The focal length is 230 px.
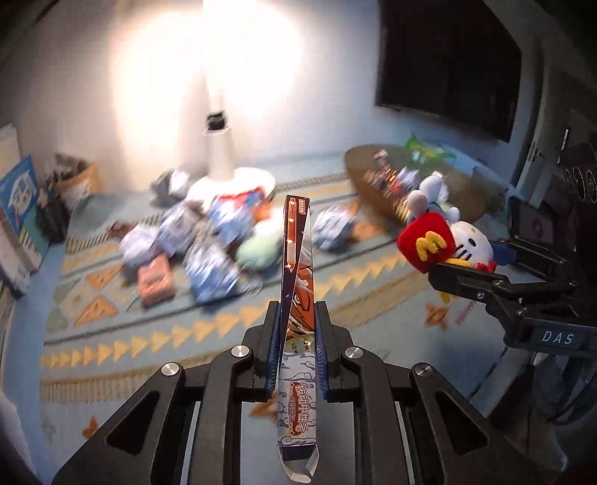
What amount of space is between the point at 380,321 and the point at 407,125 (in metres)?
0.622

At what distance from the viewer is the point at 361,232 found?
0.335m

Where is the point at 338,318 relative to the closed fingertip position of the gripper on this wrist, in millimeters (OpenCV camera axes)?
(46, 38, 101)

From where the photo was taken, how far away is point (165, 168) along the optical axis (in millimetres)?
409

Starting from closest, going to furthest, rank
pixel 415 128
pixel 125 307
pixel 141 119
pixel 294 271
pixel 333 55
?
pixel 294 271 → pixel 125 307 → pixel 141 119 → pixel 333 55 → pixel 415 128

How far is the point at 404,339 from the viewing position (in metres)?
0.211

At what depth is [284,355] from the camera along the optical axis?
0.097m

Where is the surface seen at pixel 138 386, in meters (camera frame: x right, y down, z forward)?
(-0.156, 0.137, 0.158)

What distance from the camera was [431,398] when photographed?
0.051 m

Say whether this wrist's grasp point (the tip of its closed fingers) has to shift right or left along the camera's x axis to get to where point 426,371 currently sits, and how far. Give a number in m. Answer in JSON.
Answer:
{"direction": "right", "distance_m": 0.046}

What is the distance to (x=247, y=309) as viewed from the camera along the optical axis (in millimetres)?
236

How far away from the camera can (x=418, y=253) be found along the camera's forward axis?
0.135 m

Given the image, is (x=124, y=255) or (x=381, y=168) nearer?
(x=124, y=255)

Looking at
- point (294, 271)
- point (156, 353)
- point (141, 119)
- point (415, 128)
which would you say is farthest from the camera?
point (415, 128)

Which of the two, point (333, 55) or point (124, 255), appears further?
point (333, 55)

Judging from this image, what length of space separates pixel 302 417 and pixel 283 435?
12 millimetres

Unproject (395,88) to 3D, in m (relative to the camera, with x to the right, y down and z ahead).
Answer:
(0.213, -0.344, 0.367)

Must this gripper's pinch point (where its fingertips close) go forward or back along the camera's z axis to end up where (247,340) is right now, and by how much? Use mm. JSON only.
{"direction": "back", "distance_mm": 40}

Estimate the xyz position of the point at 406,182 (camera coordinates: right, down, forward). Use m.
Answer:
(0.197, -0.119, 0.362)

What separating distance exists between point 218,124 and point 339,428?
1.451 ft

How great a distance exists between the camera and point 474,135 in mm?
705

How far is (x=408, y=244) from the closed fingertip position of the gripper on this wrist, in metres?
0.085

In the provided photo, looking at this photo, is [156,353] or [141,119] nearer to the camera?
[156,353]

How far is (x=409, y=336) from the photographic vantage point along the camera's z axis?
0.213 m

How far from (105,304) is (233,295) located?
186mm

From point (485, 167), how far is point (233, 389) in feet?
2.401

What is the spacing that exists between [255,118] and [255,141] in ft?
0.181
